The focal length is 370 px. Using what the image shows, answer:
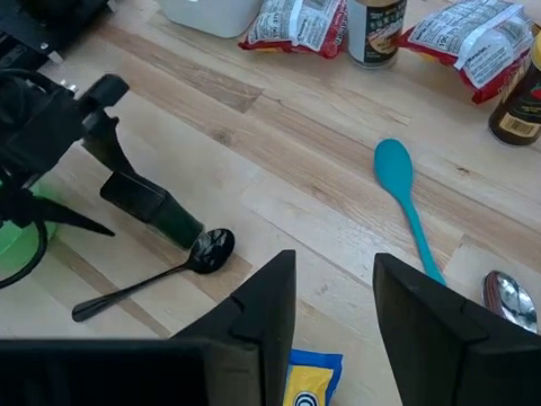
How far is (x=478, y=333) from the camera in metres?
0.06

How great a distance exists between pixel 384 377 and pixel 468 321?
26.4 cm

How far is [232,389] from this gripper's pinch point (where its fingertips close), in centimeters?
6.9

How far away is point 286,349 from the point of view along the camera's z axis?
0.288 ft

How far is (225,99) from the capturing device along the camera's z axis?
43.4 centimetres

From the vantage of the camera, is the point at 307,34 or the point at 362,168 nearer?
the point at 362,168

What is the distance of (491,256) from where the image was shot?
0.31 metres

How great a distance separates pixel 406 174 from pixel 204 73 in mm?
271

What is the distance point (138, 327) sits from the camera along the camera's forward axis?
0.35 metres

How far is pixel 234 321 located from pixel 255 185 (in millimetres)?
320

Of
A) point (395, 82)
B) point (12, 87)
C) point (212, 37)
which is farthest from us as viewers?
point (212, 37)

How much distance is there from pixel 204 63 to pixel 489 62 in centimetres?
32.0

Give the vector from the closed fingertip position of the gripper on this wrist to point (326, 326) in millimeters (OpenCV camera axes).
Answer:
(28, 88, 206)

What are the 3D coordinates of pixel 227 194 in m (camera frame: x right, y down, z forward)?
(-0.044, -0.009, 0.384)

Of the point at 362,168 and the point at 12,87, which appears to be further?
the point at 362,168

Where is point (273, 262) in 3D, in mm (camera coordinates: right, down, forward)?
(1, 15, 96)

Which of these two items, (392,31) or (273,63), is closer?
(392,31)

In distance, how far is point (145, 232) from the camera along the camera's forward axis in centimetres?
38.4

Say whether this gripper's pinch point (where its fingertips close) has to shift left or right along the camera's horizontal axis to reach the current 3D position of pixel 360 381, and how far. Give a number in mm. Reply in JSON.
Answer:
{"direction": "right", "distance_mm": 53}

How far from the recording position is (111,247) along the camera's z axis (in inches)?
15.16

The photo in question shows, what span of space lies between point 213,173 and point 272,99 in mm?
109

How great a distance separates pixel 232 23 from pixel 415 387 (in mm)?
463

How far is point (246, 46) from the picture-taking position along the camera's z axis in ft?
1.44

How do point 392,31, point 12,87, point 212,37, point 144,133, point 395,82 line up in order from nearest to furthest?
point 12,87
point 392,31
point 395,82
point 144,133
point 212,37

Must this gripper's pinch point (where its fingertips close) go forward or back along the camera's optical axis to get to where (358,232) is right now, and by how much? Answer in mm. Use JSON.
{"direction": "forward", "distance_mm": 233}

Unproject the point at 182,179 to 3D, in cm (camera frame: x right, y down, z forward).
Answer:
(-9.3, -2.5, 40.1)

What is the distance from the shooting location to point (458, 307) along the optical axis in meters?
0.07
